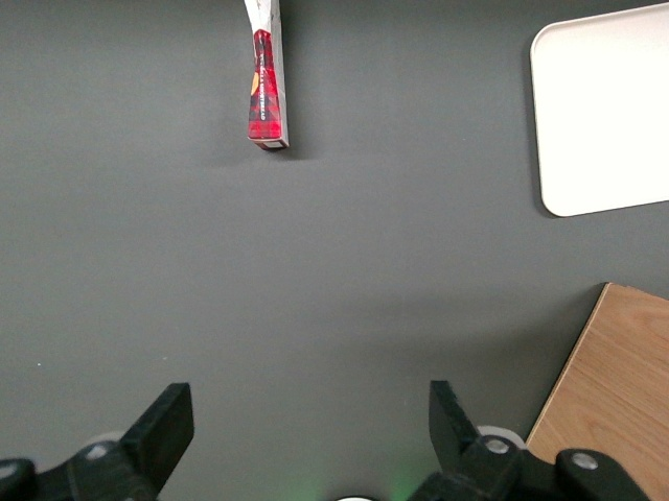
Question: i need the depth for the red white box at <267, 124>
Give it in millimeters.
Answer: 479 mm

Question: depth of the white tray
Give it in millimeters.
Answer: 564 mm

